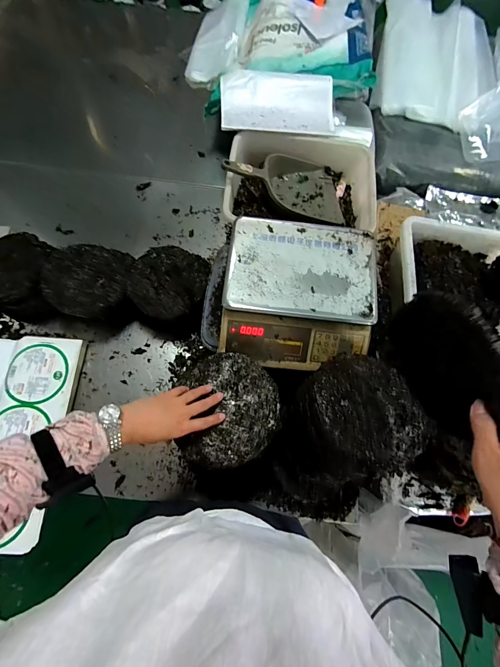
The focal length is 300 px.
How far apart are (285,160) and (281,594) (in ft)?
3.159

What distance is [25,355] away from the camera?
0.815 meters

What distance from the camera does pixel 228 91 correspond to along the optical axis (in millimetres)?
922

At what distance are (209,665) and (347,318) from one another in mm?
558

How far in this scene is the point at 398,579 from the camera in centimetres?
119.2

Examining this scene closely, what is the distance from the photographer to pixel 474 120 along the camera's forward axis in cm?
104.7

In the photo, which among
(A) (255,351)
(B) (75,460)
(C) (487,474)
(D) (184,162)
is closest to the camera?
(C) (487,474)

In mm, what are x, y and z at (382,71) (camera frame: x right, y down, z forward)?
(498, -983, 1142)

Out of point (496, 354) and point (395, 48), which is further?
point (395, 48)

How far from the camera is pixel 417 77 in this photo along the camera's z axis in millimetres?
1113

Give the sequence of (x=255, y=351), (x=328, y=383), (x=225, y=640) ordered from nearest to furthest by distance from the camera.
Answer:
(x=225, y=640) → (x=328, y=383) → (x=255, y=351)

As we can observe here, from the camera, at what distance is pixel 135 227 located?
3.386 ft

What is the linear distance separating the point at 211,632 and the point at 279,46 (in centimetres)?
145.7

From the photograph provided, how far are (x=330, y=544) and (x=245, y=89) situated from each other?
1.556m

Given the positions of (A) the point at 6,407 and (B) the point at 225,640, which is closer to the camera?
(B) the point at 225,640

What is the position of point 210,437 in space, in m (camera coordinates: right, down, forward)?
(-0.070, 0.185, 0.540)

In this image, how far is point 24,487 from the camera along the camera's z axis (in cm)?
33.9

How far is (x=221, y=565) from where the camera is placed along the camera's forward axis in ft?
0.905

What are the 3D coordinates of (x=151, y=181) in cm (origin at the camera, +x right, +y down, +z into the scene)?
(-35.1, -54.5, 108.9)

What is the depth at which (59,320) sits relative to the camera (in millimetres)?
928

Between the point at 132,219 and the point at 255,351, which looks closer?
the point at 255,351

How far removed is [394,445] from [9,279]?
0.993 metres

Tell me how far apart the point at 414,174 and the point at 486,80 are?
47.1cm
